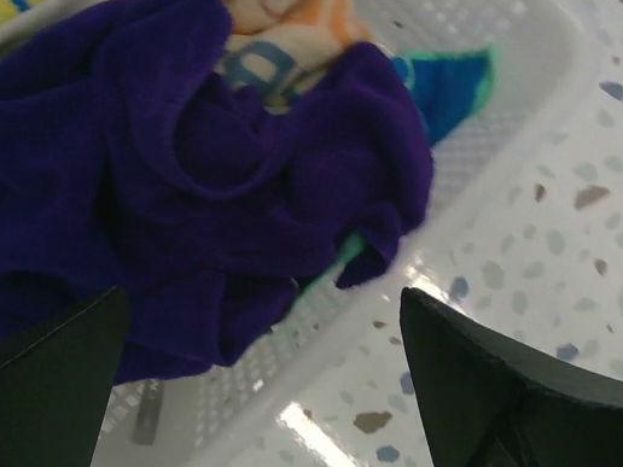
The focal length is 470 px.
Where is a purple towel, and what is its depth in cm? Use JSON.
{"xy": [102, 162], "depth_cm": 19.5}
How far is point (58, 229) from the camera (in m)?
0.191
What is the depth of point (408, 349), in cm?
13.9
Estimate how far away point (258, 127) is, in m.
0.214
